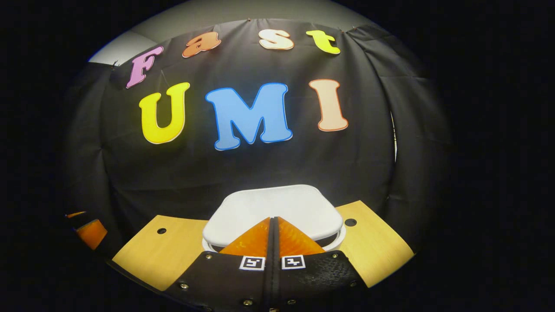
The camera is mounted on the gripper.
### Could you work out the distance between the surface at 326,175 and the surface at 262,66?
61.0cm

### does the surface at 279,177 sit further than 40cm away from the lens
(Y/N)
Y

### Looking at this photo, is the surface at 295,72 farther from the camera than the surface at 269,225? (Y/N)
Y

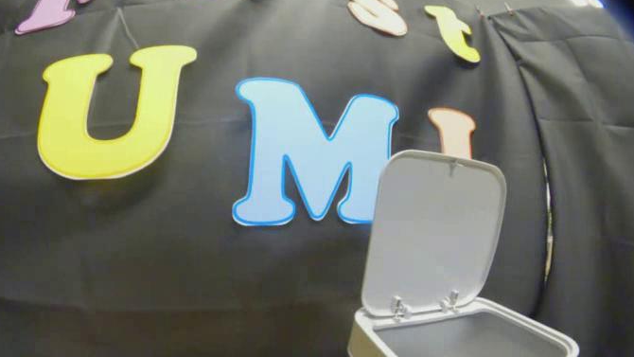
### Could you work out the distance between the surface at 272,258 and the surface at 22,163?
56.6cm

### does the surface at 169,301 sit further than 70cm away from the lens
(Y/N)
N

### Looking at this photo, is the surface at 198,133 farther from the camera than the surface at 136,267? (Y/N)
Y

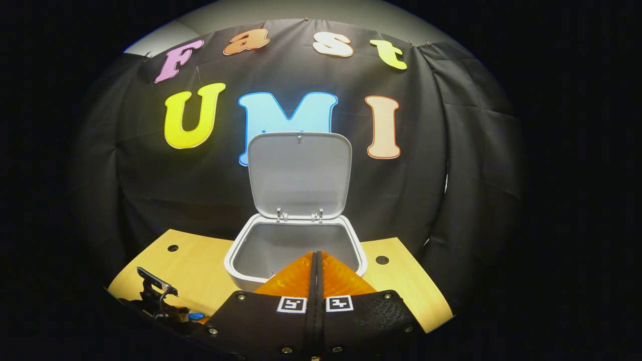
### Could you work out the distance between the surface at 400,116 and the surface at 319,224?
57.4cm

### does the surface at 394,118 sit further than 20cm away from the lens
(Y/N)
Y

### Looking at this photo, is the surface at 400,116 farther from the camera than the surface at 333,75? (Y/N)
Y

